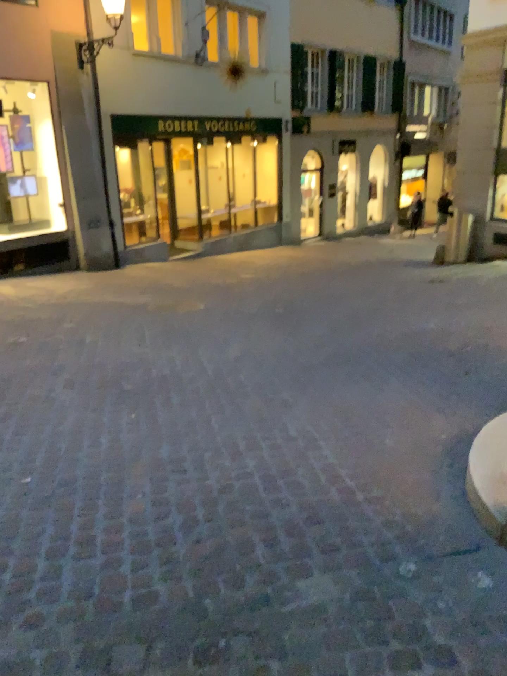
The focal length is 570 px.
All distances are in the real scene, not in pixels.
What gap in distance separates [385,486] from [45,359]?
295 centimetres

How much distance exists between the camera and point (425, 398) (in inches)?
147

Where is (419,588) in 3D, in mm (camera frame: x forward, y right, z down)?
(1978, 585, 903)

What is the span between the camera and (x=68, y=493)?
8.51 ft

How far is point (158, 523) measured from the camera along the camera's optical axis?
2.37 metres

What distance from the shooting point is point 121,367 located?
14.1ft

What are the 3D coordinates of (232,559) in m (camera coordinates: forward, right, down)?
(2.14, -0.08, 0.87)

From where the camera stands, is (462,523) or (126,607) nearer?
(126,607)

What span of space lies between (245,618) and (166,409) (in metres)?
1.83

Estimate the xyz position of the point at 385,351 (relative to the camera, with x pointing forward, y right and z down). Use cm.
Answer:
(470, 111, 17)

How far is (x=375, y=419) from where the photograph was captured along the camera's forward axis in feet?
11.2

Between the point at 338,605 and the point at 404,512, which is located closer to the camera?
the point at 338,605

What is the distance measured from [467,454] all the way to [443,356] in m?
1.98

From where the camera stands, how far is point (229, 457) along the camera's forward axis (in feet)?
9.64

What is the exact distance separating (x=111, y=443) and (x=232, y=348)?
1.87m

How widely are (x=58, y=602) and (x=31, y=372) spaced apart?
2.54 metres

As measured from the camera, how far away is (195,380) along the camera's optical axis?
405 centimetres

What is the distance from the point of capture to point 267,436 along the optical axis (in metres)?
3.19

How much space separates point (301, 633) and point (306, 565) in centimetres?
36

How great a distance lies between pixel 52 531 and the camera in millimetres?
2324
